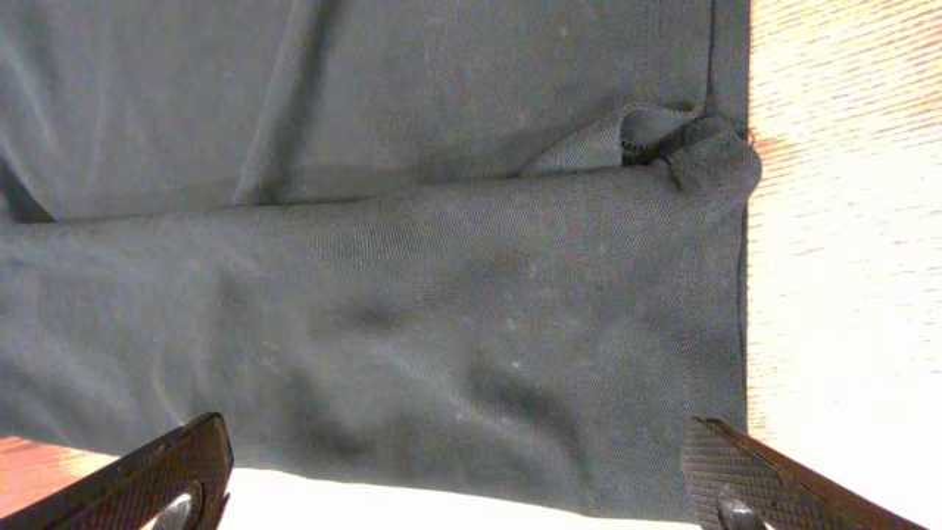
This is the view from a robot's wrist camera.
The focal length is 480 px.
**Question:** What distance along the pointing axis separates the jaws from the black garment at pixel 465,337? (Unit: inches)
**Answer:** The fingertips would come level with the black garment at pixel 465,337 after a forward move of 3.8 inches.

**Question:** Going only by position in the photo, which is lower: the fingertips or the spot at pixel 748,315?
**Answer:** The fingertips are lower in the photo.

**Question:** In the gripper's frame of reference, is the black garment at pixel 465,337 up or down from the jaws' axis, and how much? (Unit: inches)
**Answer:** The up/down offset of the black garment at pixel 465,337 from the tool axis, in the end effector's frame, is 1.5 inches down.

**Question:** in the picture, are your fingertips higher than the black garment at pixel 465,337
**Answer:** No.

